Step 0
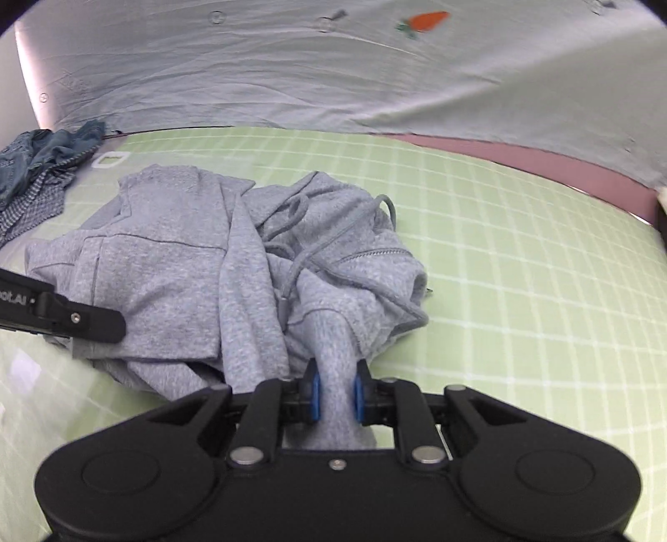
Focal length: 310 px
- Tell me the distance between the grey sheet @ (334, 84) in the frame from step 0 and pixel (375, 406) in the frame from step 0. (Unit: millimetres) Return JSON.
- {"result_mm": 497}
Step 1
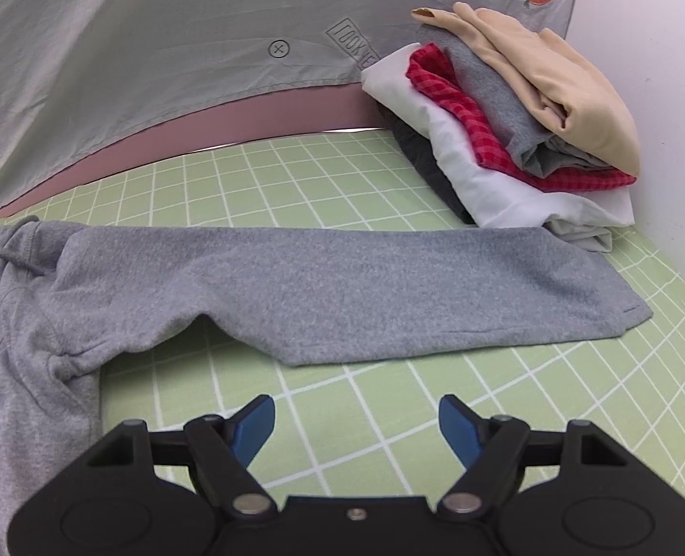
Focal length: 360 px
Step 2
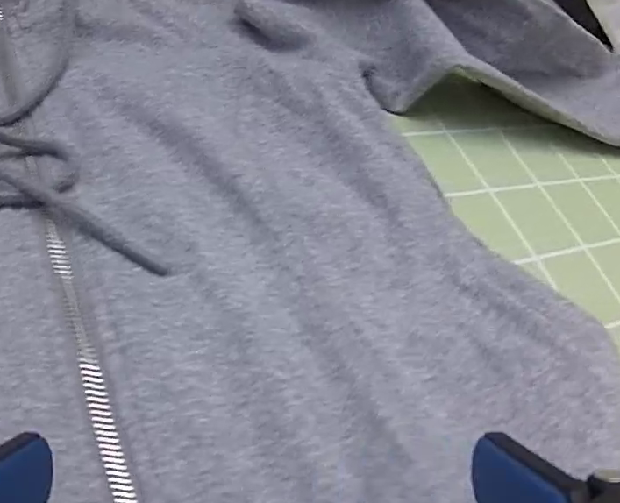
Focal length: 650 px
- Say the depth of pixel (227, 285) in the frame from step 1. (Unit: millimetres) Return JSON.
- {"result_mm": 245}
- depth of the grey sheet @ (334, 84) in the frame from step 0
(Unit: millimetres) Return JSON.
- {"result_mm": 424}
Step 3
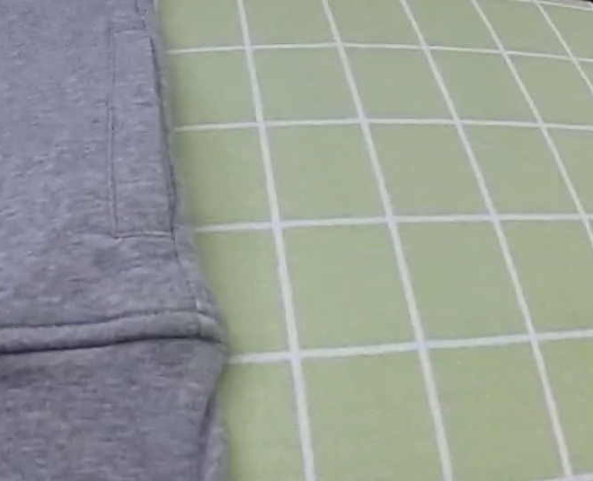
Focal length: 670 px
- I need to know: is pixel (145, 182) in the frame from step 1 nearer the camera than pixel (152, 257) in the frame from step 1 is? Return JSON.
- {"result": false}
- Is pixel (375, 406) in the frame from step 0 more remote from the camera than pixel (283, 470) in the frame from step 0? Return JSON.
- {"result": true}
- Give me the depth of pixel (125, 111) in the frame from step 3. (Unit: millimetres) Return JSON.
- {"result_mm": 223}
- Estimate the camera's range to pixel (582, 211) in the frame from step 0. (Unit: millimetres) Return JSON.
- {"result_mm": 348}
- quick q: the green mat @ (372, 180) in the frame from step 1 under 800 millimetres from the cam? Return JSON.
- {"result": true}
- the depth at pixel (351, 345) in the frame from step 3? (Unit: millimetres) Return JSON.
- {"result_mm": 198}
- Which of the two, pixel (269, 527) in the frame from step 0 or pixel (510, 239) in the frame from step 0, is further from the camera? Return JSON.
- {"result": "pixel (510, 239) in the frame from step 0"}
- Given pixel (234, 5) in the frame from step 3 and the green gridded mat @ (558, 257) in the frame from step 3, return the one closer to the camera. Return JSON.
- {"result": "green gridded mat @ (558, 257) in the frame from step 3"}
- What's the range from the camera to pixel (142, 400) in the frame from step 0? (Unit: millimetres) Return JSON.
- {"result_mm": 170}
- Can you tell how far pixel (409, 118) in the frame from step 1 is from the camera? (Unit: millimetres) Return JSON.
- {"result_mm": 380}
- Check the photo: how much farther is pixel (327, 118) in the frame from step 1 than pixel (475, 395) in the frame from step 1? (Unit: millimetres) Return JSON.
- {"result_mm": 284}
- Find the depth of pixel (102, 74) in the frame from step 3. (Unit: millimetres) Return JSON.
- {"result_mm": 238}
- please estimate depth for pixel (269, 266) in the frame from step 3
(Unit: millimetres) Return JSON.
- {"result_mm": 212}
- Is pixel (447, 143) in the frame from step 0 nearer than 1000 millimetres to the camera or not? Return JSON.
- {"result": true}
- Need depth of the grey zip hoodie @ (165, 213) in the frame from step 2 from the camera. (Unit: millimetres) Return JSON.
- {"result_mm": 268}
